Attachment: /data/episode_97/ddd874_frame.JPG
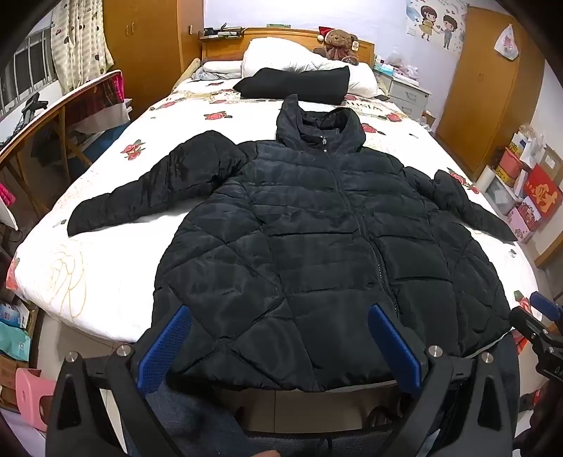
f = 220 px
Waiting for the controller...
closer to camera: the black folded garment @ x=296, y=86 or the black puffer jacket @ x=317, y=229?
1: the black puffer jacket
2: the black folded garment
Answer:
1
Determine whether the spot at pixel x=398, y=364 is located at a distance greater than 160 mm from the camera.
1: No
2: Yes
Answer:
1
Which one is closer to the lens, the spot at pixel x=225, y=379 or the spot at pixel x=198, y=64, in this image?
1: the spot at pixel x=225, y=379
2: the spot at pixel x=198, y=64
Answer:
1
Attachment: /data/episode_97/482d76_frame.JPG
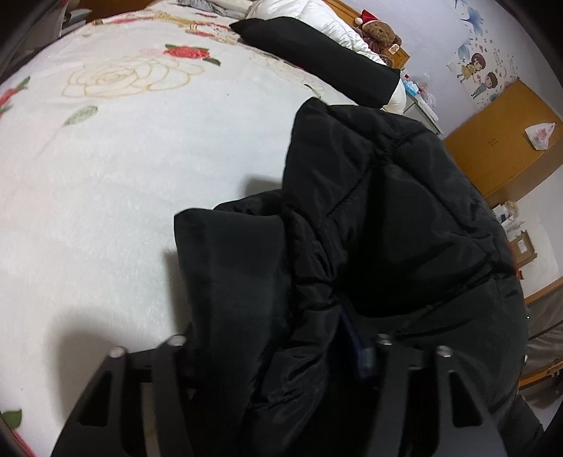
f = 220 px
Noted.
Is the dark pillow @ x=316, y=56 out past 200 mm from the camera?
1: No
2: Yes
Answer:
2
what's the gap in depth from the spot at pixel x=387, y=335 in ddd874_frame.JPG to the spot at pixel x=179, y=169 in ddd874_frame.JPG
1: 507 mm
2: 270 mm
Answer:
2
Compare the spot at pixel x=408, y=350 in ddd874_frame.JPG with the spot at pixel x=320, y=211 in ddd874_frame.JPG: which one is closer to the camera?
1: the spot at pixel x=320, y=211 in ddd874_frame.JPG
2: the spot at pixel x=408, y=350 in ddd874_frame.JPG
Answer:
2
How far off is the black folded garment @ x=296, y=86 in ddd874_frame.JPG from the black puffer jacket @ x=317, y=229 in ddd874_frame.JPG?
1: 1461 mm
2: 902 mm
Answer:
2
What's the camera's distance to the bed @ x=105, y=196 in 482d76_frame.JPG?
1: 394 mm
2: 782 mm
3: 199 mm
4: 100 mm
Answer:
4
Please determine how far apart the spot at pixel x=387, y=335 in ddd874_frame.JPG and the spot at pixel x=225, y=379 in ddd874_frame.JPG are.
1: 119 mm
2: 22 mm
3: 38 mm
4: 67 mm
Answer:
1
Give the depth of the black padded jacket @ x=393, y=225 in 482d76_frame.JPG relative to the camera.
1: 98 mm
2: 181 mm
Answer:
1
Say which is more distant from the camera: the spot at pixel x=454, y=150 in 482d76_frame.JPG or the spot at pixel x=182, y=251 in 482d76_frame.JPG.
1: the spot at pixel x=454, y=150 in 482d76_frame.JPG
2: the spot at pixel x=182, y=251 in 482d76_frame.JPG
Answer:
1
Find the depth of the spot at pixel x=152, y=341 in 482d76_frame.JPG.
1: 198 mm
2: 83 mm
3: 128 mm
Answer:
2
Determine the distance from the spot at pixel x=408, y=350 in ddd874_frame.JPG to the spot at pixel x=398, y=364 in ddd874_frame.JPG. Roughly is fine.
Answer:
9 mm
